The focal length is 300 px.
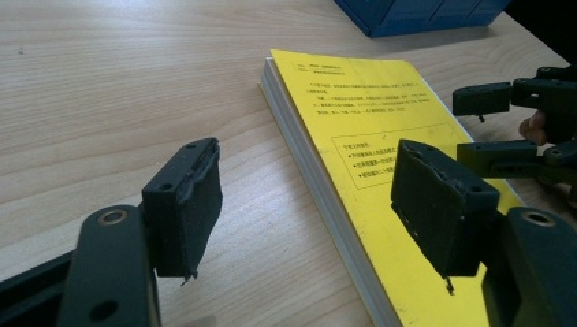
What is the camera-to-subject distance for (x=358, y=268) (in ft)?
0.483

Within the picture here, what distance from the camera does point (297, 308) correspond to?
13.8 cm

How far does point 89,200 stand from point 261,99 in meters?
0.118

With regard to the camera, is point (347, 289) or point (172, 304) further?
point (347, 289)

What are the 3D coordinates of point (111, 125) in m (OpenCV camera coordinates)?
(-0.096, -0.021, 0.161)

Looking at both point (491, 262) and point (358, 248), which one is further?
point (358, 248)

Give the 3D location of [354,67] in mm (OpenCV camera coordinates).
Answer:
(50, -72, 224)

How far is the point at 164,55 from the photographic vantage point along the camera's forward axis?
20.1 centimetres

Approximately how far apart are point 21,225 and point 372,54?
0.281 meters

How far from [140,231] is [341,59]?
0.196 meters

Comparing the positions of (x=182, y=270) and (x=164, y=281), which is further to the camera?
(x=164, y=281)

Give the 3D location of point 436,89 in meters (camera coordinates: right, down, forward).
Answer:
(0.141, -0.070, 0.282)

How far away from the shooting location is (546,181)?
0.174 metres

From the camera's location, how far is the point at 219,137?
177 millimetres

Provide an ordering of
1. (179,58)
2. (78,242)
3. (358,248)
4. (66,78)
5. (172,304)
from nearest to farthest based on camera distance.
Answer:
(78,242), (172,304), (358,248), (66,78), (179,58)

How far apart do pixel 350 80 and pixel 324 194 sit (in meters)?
0.096

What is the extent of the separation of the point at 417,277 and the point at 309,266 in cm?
5.2

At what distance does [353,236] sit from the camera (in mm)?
146

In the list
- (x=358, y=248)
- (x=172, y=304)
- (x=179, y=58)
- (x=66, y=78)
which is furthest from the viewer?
(x=179, y=58)

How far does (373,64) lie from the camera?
0.238 m

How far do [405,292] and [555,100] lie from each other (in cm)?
19.1

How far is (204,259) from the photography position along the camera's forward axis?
138 millimetres

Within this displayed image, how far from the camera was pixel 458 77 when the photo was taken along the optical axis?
1.009 ft
